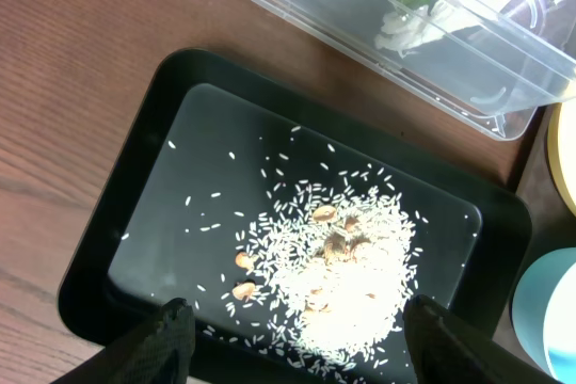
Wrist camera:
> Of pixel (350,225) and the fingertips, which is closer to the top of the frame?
pixel (350,225)
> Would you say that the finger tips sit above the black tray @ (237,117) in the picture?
no
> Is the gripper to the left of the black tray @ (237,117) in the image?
no
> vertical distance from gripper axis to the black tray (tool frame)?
0.012m up
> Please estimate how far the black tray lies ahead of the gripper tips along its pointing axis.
0.174m
